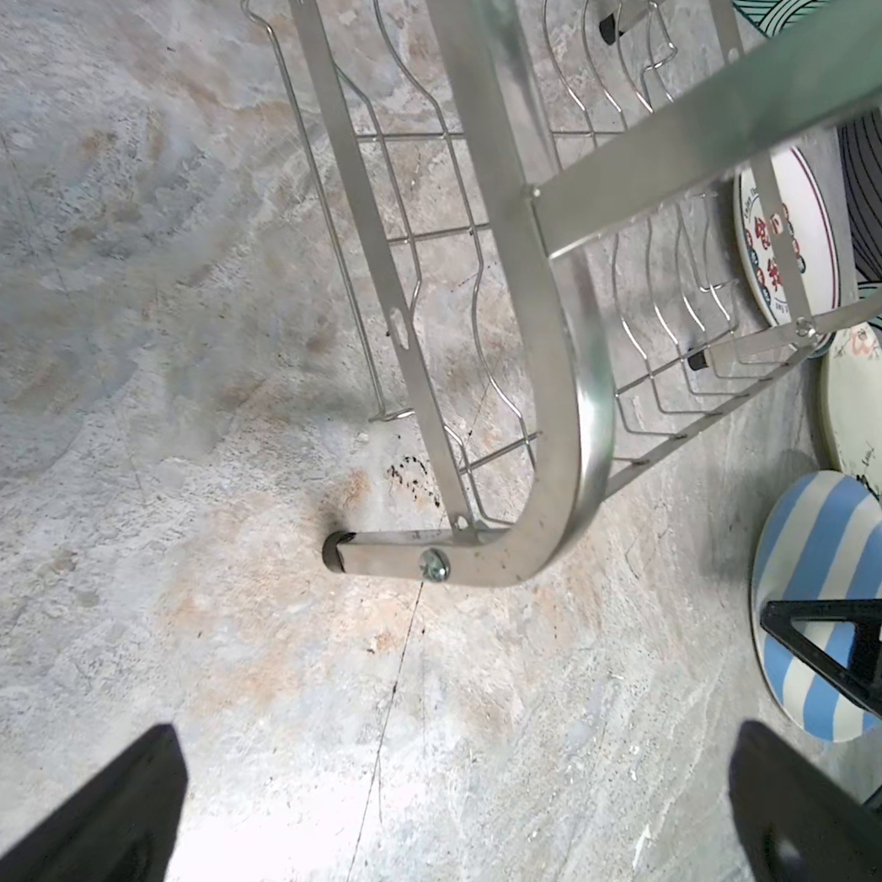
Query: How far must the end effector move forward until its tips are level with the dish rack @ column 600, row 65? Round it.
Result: 0.39 m
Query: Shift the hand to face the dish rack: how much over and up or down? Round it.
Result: 0.10 m right; 0.12 m up
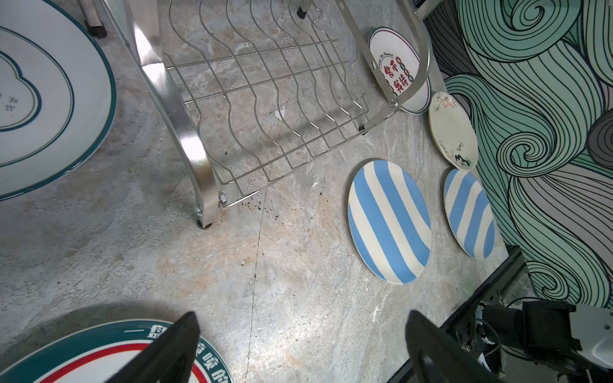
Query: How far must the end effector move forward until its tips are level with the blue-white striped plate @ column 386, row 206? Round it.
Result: 0.27 m
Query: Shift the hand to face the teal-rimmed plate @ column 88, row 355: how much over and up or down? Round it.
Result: 0.17 m left; 0.10 m down
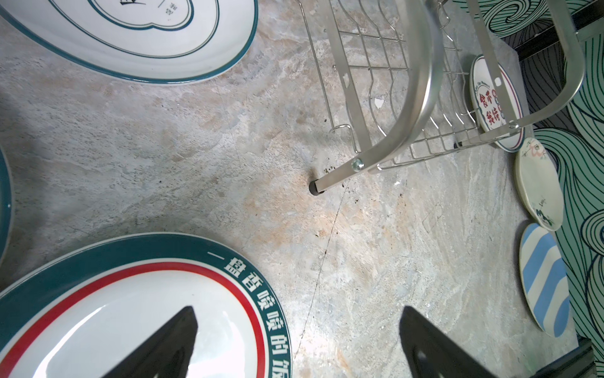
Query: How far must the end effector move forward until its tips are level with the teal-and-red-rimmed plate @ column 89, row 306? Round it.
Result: 0.04 m
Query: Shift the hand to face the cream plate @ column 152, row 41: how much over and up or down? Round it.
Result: 0.12 m left; 0.12 m up
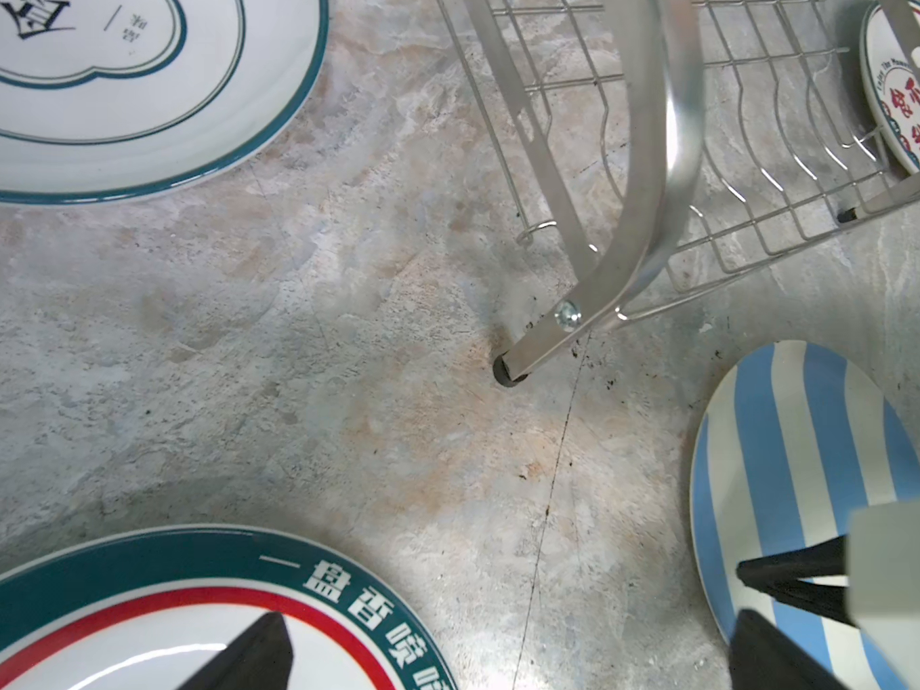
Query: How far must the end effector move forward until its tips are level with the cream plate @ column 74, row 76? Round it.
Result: 0.15 m
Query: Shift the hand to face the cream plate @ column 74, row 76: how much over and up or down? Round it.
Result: 0.17 m left; 0.10 m up
